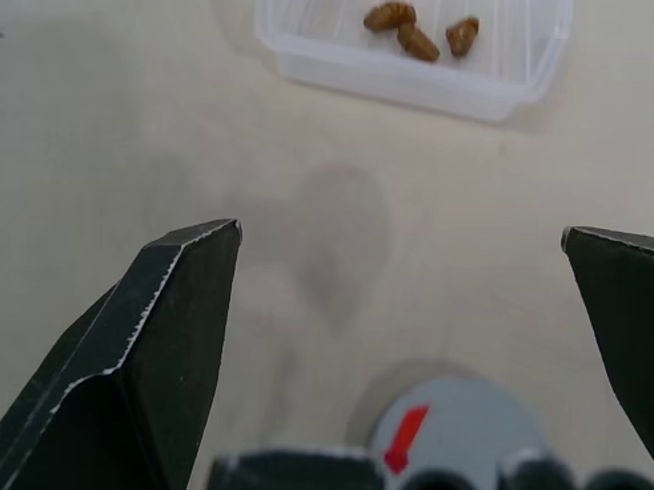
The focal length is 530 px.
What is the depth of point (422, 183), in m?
0.198
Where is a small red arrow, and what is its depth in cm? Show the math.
Pixel: (396, 457)
Edges: (391, 468), (422, 406)
Size in the image = sqrt((422 - 391)^2 + (468 - 406)^2) = 69 px
Actual size ≈ 1.9 cm
Distance = focal length * actual size / size in the image = 530 * 1.9 / 69 = 14.6 cm
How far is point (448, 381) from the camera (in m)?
0.156
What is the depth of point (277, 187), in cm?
18.9
